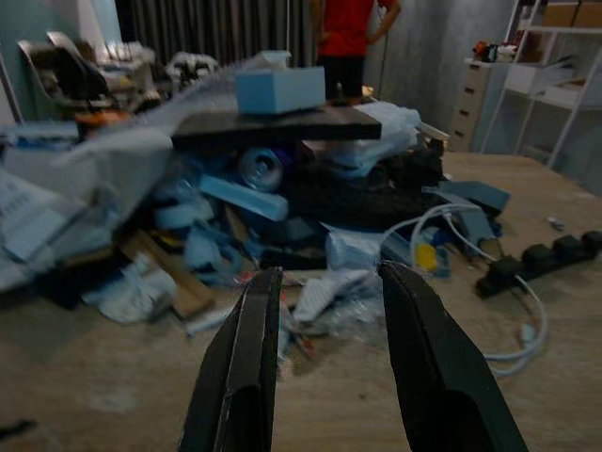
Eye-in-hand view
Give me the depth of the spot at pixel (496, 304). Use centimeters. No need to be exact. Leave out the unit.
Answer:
39
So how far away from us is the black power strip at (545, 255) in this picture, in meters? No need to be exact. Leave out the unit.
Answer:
0.43
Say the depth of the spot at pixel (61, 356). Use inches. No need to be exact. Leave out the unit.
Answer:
13
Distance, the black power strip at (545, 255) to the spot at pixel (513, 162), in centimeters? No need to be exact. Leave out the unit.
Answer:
48
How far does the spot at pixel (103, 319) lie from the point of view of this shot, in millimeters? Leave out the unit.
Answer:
357
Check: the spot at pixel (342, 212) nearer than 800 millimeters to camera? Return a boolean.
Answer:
true
